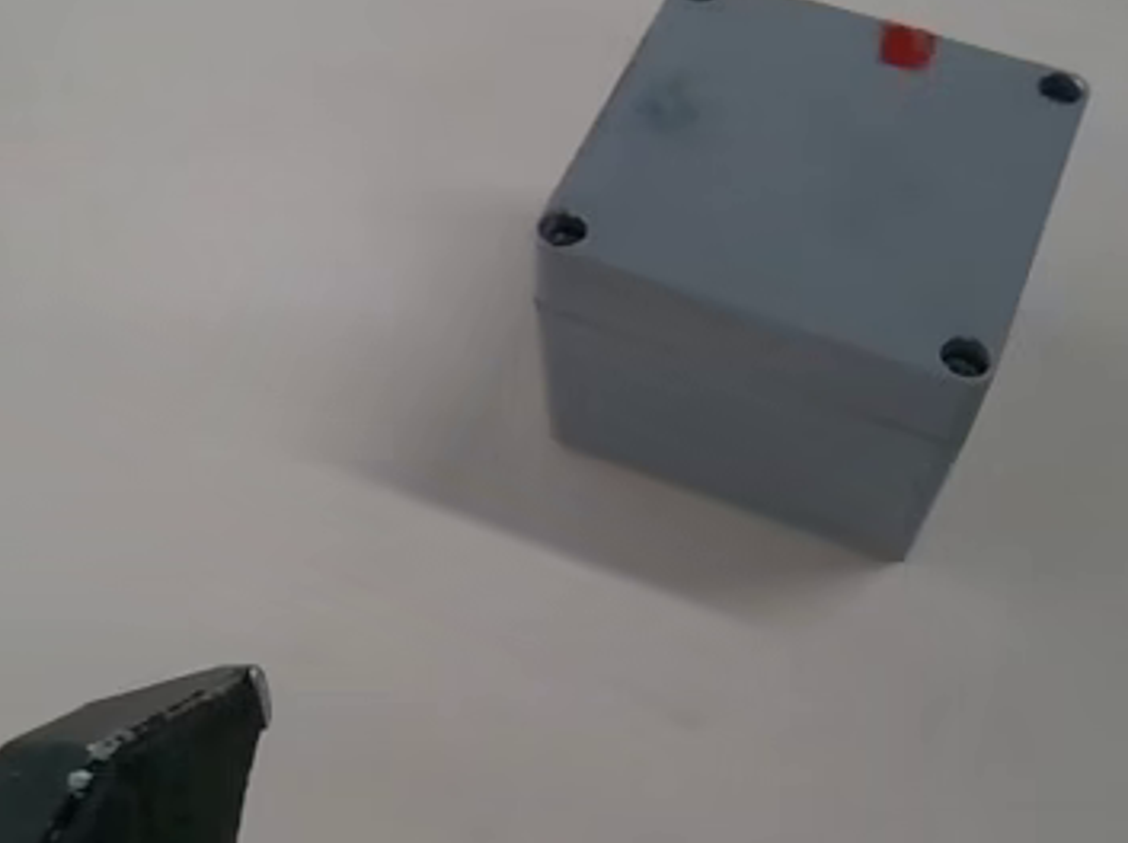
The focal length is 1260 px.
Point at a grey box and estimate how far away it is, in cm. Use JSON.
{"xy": [739, 435], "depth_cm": 22.3}
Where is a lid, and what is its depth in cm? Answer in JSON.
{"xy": [806, 183], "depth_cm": 20.4}
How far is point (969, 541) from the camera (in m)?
0.24
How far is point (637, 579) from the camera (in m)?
0.24
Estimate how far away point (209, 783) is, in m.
0.09
